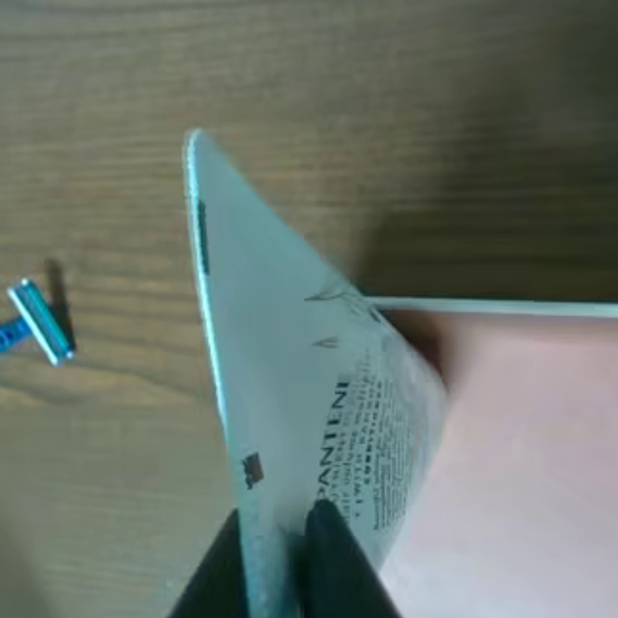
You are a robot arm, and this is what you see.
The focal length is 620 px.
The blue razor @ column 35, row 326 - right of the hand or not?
No
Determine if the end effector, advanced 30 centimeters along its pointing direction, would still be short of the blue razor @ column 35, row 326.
No
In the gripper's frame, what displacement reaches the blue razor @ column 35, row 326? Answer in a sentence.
The fingertips will meet the blue razor @ column 35, row 326 after a gripper-frame move of 123 millimeters to the left, 55 millimeters down and 203 millimeters forward.
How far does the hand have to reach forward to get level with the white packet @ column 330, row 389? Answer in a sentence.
To be level with the white packet @ column 330, row 389, the gripper must still advance 28 millimeters.
